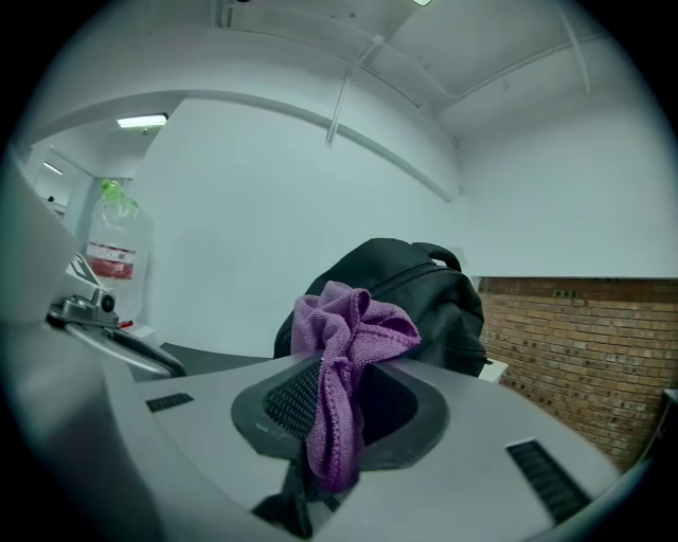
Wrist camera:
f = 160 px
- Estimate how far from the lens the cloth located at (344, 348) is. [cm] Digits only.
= 7.6
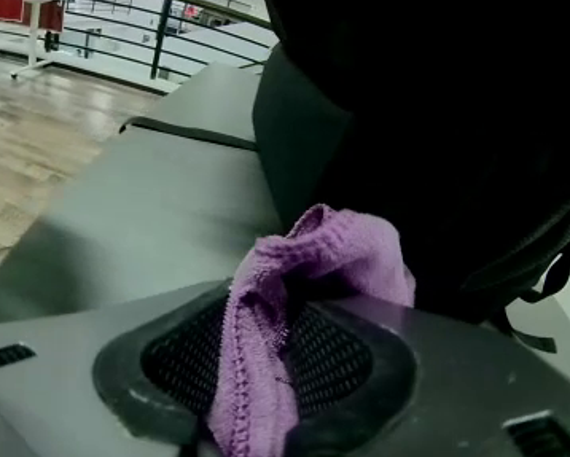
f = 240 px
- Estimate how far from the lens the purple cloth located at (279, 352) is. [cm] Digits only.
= 8.5
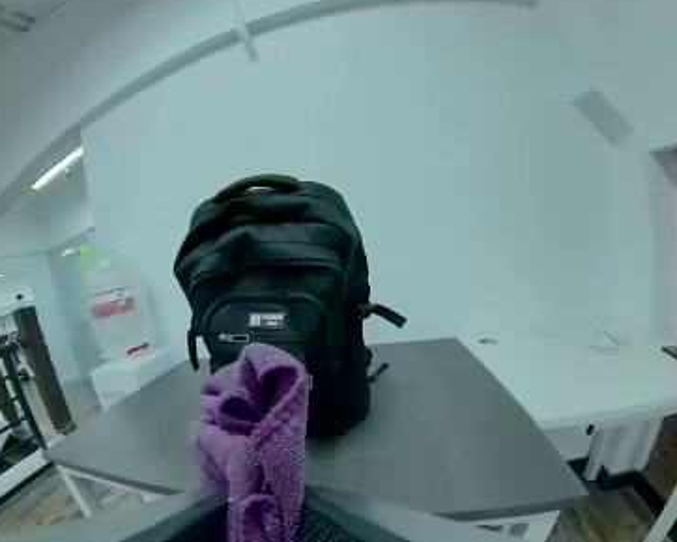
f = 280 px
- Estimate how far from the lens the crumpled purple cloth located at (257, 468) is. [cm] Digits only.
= 5.6
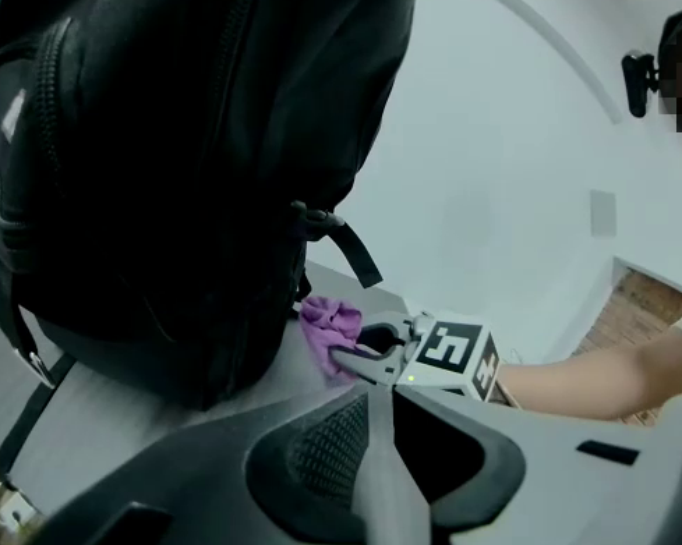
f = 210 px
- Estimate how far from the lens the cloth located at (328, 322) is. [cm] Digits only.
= 27.6
